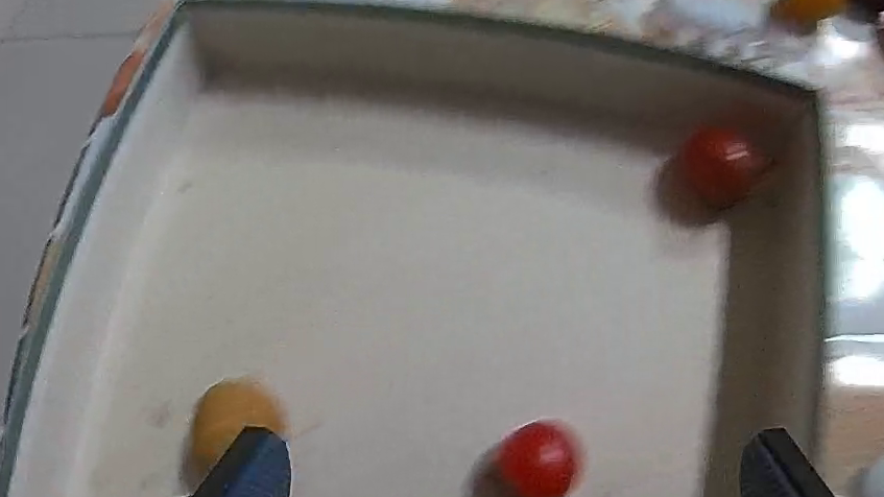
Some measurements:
For the shallow white rectangular cardboard tray at [320, 129] to get to the red cherry tomato at [538, 463], it must be dragged across the image to the right.
Toward the red cherry tomato at [538, 463], the shallow white rectangular cardboard tray at [320, 129] must move in the image in this vertical direction: down.
